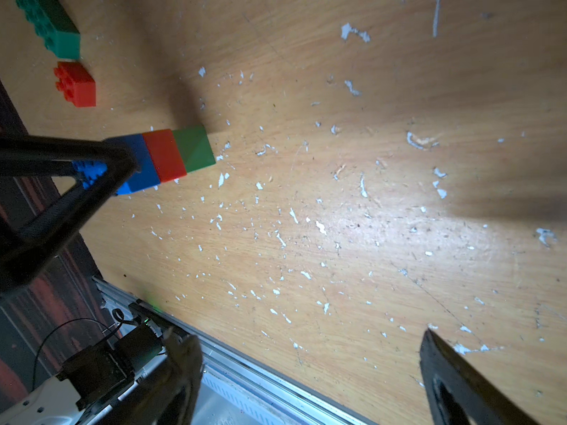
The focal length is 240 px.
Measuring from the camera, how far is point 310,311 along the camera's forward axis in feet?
0.715

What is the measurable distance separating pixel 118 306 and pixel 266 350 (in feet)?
1.721

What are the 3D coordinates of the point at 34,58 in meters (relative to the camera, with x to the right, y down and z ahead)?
(-0.341, -0.198, 0.361)

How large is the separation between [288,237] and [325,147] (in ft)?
0.262

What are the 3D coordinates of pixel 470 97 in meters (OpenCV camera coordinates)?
(0.083, -0.048, 0.099)

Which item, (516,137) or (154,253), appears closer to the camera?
(516,137)

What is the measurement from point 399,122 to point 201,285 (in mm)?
302

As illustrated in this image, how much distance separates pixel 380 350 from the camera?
0.185 meters

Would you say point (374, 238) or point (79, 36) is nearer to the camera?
point (374, 238)

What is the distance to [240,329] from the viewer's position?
315 millimetres

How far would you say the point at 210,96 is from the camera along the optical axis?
19.1cm

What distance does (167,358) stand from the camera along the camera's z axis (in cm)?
8.6

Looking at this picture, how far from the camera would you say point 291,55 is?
141 millimetres

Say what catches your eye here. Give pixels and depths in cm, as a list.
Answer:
- teal long brick (54, 28): 26.0 cm
- loose red square brick (75, 84): 28.0 cm

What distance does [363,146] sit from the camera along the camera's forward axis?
135 millimetres

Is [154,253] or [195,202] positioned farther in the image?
[154,253]

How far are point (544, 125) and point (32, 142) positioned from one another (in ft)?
0.721

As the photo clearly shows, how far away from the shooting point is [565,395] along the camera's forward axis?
0.118 meters
